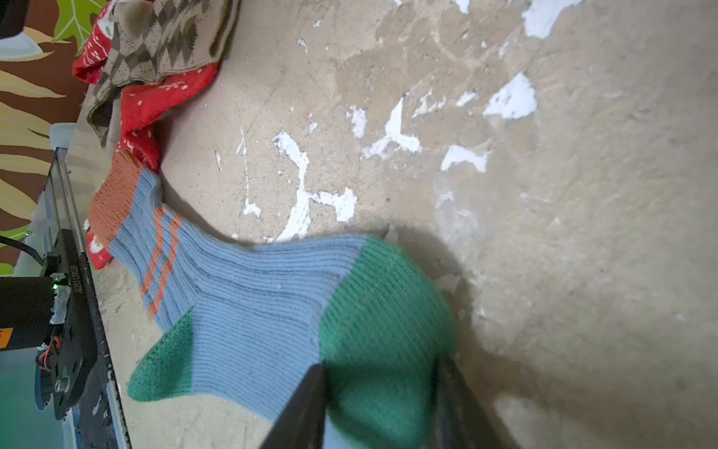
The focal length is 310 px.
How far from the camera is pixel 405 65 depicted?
0.121 meters

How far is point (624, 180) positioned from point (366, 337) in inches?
3.20

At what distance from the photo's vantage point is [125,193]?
0.263m

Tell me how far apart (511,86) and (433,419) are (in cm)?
10.1

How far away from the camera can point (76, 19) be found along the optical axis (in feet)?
1.490

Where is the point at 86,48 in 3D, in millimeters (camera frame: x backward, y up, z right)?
(-372, 194, -320)

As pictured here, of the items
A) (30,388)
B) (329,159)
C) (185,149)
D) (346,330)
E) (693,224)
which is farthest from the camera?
(30,388)

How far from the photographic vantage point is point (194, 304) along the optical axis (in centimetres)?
18.9

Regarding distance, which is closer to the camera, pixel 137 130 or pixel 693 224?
pixel 693 224

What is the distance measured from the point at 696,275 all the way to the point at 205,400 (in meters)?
0.212

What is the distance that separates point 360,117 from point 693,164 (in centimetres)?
10.7

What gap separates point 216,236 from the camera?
19.4 centimetres

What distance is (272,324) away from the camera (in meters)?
0.147

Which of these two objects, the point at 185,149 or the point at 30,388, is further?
the point at 30,388

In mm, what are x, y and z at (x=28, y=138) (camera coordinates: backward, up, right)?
(-489, 122, -496)

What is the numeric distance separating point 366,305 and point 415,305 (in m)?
0.016

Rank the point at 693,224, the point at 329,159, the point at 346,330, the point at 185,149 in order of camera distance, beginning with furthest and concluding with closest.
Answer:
the point at 185,149, the point at 329,159, the point at 346,330, the point at 693,224

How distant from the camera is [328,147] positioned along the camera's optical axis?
0.469 feet

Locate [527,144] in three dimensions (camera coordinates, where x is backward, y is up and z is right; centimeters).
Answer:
(-9.0, 2.3, 5.2)

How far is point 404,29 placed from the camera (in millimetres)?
124

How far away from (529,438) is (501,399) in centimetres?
1.0

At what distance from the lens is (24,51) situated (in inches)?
17.34

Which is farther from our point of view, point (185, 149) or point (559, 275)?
point (185, 149)
